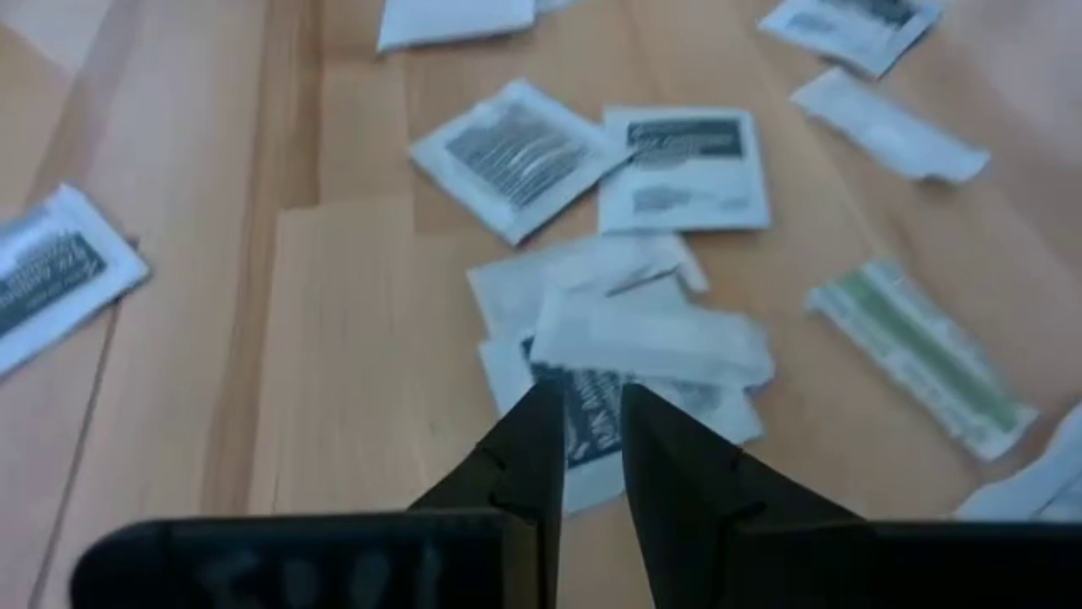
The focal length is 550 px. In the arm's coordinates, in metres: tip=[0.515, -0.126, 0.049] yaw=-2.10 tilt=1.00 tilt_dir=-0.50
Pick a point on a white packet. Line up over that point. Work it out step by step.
White packet: at (582, 415)
Spot straight below the gripper: (593, 451)
Offset right in the image: about -0.002 m
Offset up in the image: about 0.009 m
Image right, in the arm's axes = (cos(yaw), sin(yaw)) = (cos(-2.10), sin(-2.10)) = (-0.505, -0.863)
Image up, in the arm's axes = (-sin(yaw), cos(yaw)) = (0.863, -0.505)
Move = offset right * image right + offset up * image up = -0.002 * (-0.505, -0.863) + 0.009 * (0.863, -0.505) = (0.009, -0.003) m
Target = tip + move = (0.515, -0.126) + (0.009, -0.003) = (0.524, -0.129) m
Distance to move = sqrt(0.009^2 + (-0.003)^2) = 0.009 m
Lined up before the move (within 0.02 m)? 0.009 < 0.02, so yes
